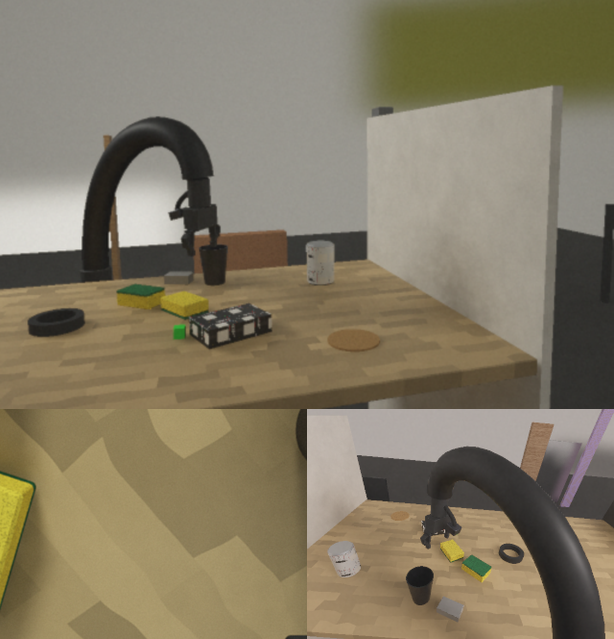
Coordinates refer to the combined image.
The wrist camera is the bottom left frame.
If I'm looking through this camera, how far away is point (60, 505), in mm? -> Maybe 199 mm.
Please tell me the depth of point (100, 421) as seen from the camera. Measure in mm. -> Roughly 188 mm.
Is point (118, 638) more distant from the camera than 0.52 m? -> No
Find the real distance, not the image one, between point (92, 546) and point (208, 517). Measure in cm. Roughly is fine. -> It's about 7 cm.
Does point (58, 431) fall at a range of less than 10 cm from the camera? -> No
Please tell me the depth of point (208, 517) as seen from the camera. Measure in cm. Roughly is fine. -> Somewhere near 21 cm.
